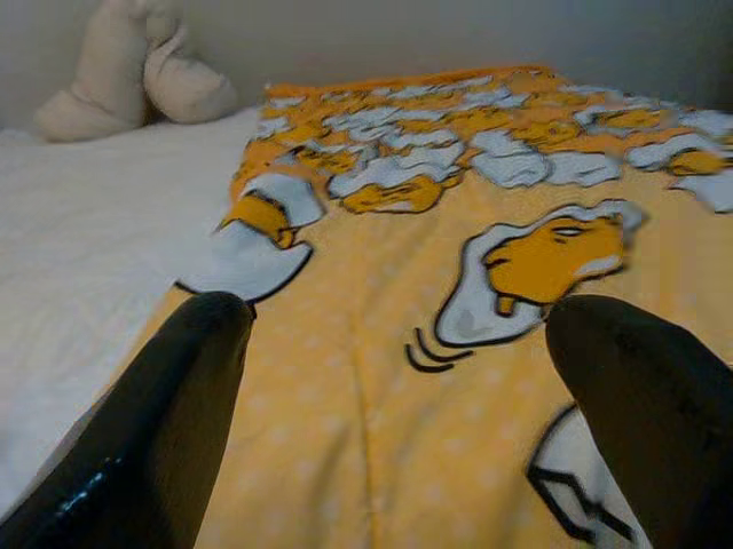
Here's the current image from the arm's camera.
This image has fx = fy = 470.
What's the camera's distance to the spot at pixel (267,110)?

About 1136 millimetres from the camera.

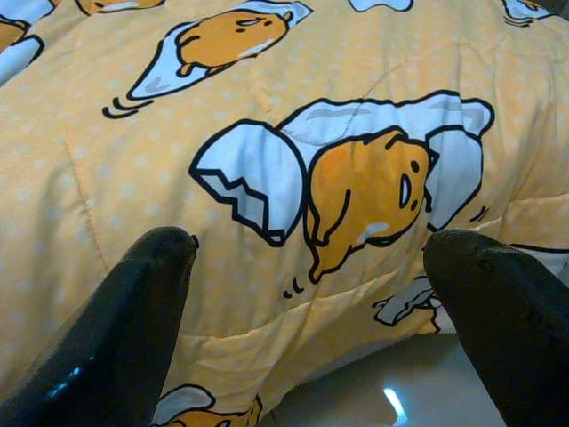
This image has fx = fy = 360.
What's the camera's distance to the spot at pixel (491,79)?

About 404 millimetres from the camera.

